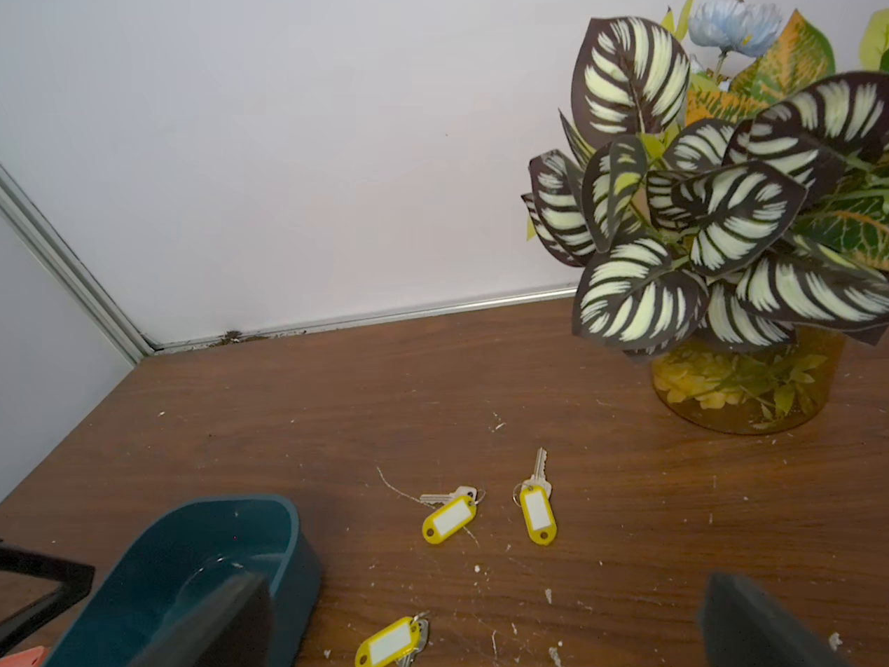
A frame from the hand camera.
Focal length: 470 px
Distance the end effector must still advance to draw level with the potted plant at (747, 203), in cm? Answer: Around 14.0 centimetres.
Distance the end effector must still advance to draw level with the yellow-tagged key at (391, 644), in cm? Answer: Around 14.7 centimetres.
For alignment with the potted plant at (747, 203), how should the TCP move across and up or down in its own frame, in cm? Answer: Right by 11.1 centimetres; up by 4.6 centimetres.
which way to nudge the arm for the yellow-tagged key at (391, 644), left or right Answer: Left.
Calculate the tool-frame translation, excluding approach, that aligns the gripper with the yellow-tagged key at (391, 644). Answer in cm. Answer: Left by 6.2 centimetres; down by 24.6 centimetres.
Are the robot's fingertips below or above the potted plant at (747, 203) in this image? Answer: Below.
